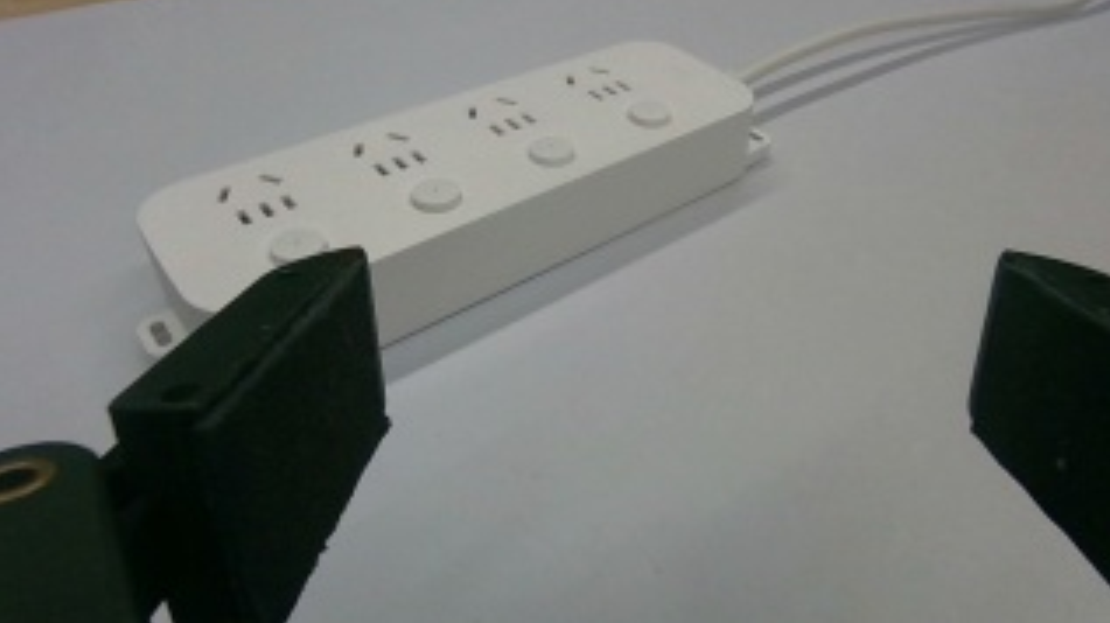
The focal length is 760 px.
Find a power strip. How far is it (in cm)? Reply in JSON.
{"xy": [477, 187], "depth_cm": 23.0}
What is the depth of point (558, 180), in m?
0.234
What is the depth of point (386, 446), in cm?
19.8
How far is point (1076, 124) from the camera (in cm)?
34.6
